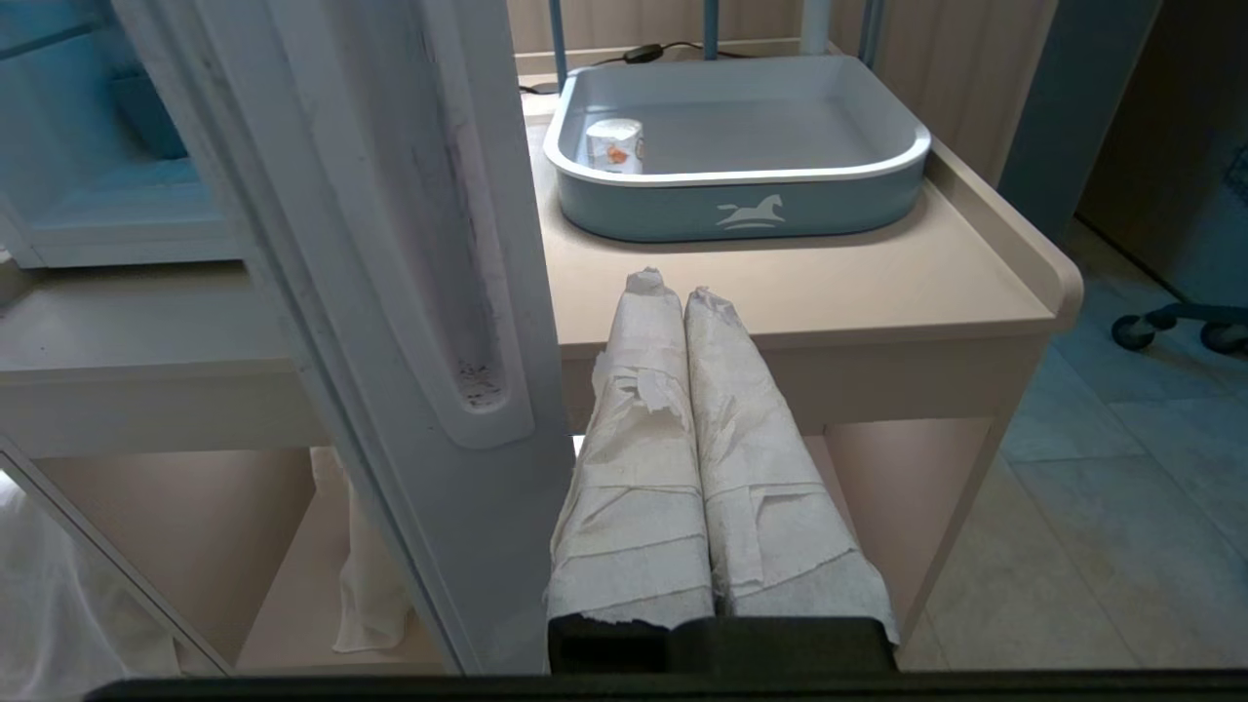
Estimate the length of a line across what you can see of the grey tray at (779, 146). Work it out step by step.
Physical size ≈ 33.1 cm
Edges: (548, 159), (931, 138)
Apparent size = √((931 − 548)² + (159 − 138)²) = 384 px
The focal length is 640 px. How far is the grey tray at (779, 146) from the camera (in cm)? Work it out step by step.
Distance = focal length × physical size ÷ apparent size = 640 × 33.1 ÷ 384 = 55.2 cm
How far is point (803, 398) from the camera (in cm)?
48.8
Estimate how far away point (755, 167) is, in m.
0.655
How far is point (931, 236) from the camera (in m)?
0.527
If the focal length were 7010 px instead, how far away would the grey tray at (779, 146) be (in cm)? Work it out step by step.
Distance = focal length × physical size ÷ apparent size = 7010 × 33.1 ÷ 384 = 604.2 cm
